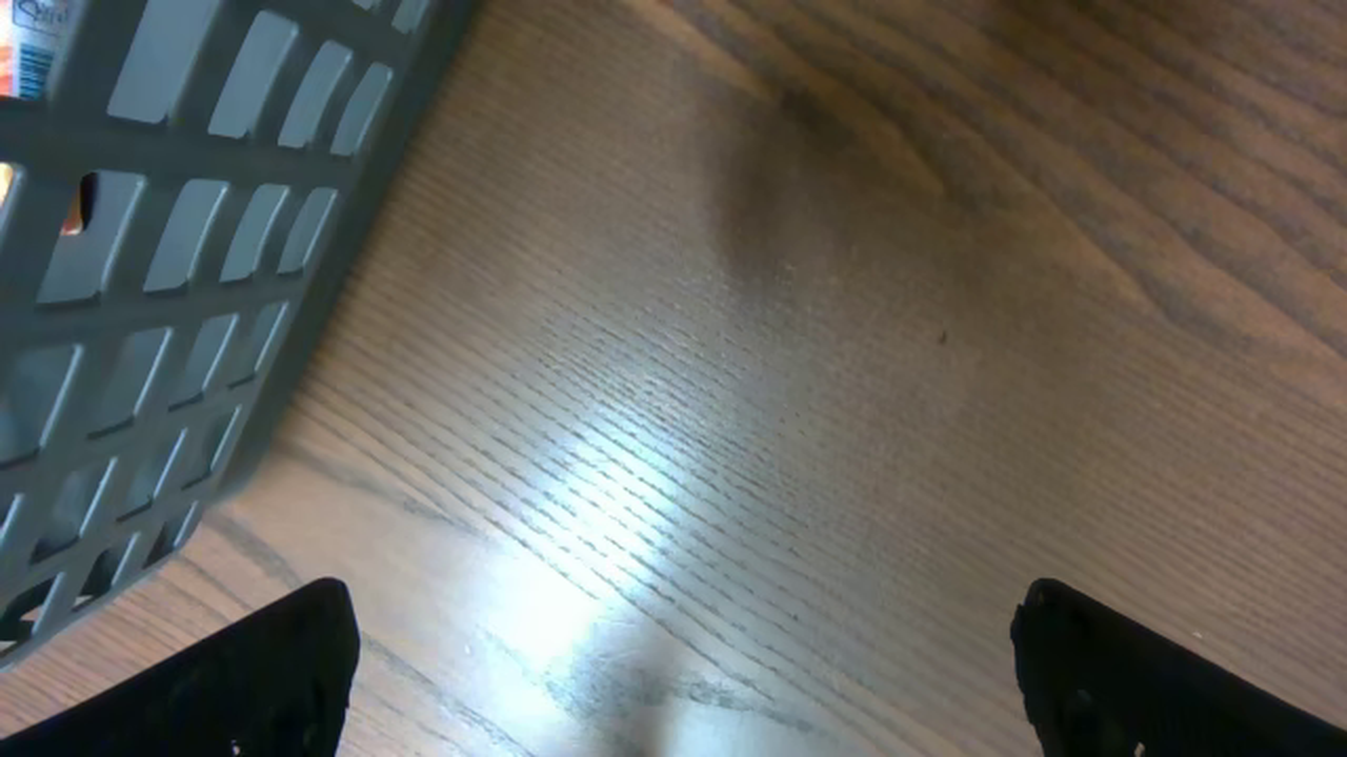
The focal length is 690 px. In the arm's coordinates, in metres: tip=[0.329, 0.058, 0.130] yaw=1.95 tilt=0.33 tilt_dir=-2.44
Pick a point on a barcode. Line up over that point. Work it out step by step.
Barcode: pixel (38, 55)
Spot straight below the gripper: (720, 419)
Offset right in the picture ~ -0.094 m
Offset up in the picture ~ 0.080 m
Picture right, in the arm's axes = (cos(yaw), sin(yaw)) = (cos(1.95), sin(1.95)) = (-0.370, 0.929)
Picture up, in the arm's axes = (-sin(yaw), cos(yaw)) = (-0.929, -0.370)
Move = offset right * picture right + offset up * picture up = -0.094 * (-0.370, 0.929) + 0.080 * (-0.929, -0.370) = (-0.040, -0.117) m
New position = tip + move = (0.329, 0.058) + (-0.040, -0.117) = (0.289, -0.059) m
Distance to move = sqrt((-0.040)**2 + (-0.117)**2) = 0.124 m
Lined up to begin with (within 0.02 m)? 0.124 >= 0.02, so no
